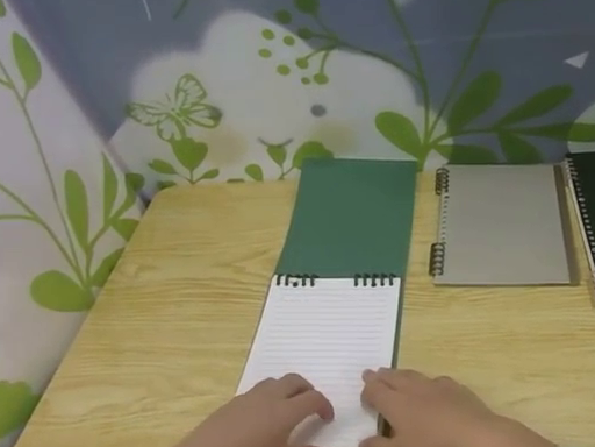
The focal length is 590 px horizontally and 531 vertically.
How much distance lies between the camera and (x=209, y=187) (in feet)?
2.746

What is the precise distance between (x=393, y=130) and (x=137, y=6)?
31.3 cm

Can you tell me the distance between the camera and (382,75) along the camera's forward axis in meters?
0.649

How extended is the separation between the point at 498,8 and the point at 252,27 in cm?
25.9

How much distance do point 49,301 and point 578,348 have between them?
520mm

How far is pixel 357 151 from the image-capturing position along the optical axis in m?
0.749

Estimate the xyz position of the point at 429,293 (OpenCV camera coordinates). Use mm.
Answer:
(134, 80, 588)

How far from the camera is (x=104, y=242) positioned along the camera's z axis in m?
0.734

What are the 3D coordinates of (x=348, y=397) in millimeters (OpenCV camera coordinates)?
(46, 172, 521)

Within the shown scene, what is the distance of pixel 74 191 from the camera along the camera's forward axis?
2.269ft

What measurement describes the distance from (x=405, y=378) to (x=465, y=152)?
1.206ft

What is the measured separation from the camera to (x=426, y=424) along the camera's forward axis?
0.406 meters

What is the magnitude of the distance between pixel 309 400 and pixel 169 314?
0.822 feet

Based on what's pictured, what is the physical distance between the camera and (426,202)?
2.268 feet

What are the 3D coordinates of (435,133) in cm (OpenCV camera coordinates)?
(16.7, -12.2, 69.5)

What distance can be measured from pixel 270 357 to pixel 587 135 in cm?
46.2

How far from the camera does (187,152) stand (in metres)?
0.804

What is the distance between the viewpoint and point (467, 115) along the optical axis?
66.7 cm
